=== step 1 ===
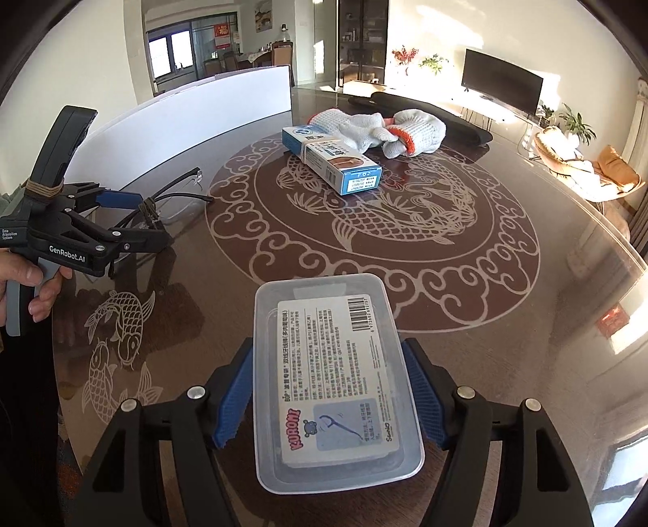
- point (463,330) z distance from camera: 13.0 centimetres
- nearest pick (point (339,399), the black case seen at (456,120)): Point (339,399)
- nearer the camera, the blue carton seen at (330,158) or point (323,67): The blue carton seen at (330,158)
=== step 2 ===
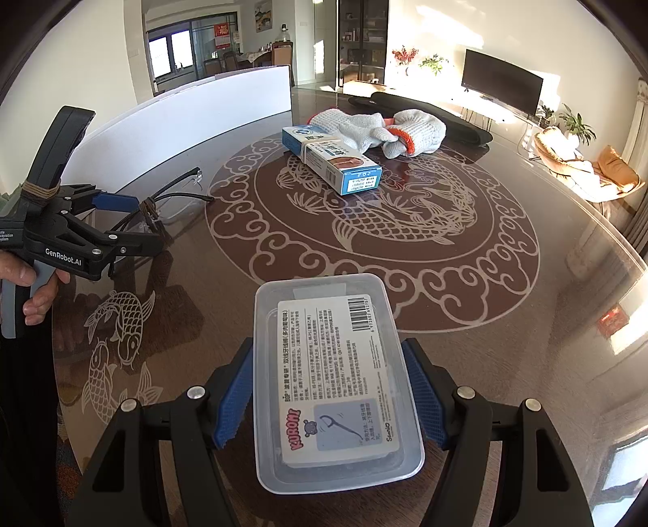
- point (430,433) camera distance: 6.7 centimetres
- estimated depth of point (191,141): 31.1 centimetres
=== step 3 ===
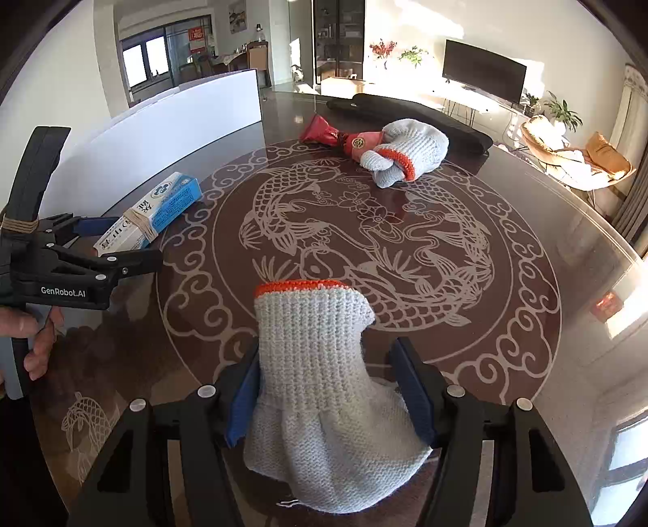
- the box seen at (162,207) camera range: 17.3 centimetres
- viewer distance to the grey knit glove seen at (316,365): 9.4 centimetres
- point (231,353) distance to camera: 12.4 centimetres
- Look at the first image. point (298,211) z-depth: 19.6 centimetres
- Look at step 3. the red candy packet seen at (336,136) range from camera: 24.9 centimetres
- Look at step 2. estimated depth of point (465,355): 12.0 centimetres
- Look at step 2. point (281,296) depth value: 11.8 centimetres
